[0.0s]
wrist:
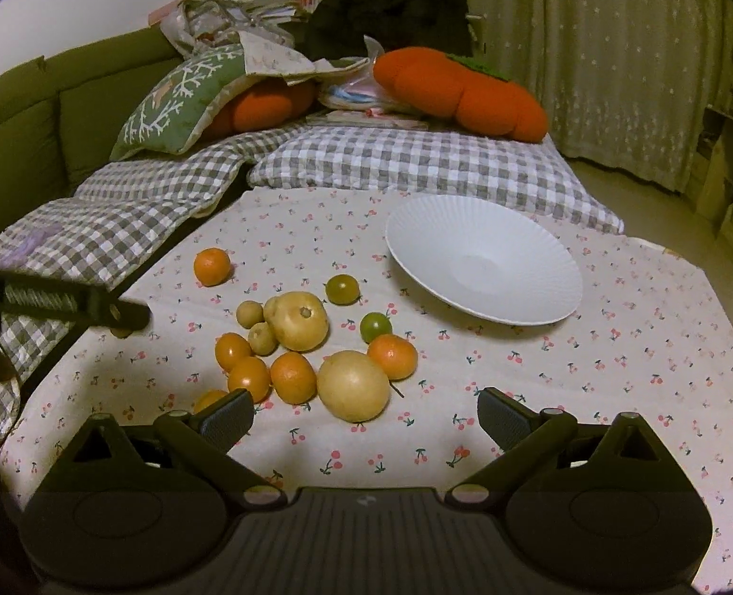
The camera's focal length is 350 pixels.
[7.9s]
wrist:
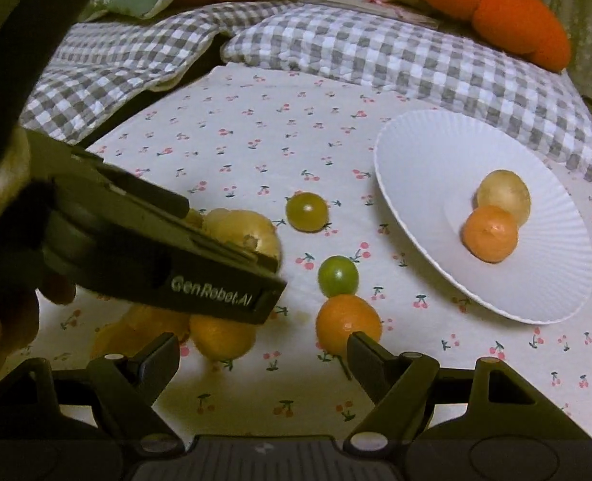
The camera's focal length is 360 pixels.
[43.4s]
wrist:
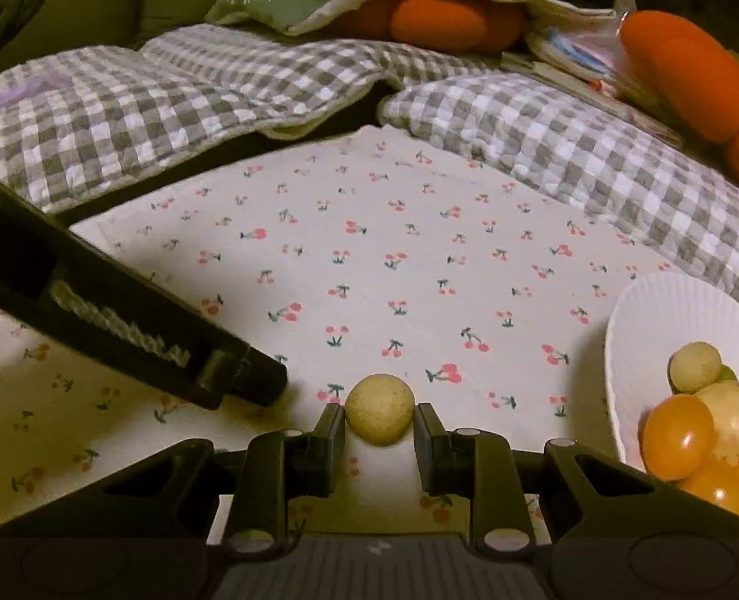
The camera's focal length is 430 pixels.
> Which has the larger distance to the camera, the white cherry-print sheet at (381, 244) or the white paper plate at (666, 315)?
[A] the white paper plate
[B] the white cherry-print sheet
[B] the white cherry-print sheet
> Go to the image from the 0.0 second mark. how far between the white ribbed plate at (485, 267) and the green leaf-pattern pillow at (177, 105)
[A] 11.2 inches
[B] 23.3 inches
[B] 23.3 inches
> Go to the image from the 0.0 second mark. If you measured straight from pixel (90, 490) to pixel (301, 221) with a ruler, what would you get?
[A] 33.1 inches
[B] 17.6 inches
[B] 17.6 inches
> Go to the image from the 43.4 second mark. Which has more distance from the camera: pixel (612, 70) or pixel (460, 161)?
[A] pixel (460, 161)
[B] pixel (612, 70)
[B] pixel (612, 70)
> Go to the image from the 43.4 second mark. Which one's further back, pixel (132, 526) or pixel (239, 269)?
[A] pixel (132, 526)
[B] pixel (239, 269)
[B] pixel (239, 269)
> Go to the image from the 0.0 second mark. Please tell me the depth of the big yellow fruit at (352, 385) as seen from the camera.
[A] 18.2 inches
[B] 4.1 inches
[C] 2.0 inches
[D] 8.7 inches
[D] 8.7 inches
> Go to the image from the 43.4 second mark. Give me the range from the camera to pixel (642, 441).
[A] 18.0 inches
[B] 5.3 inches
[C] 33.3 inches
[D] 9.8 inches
[B] 5.3 inches
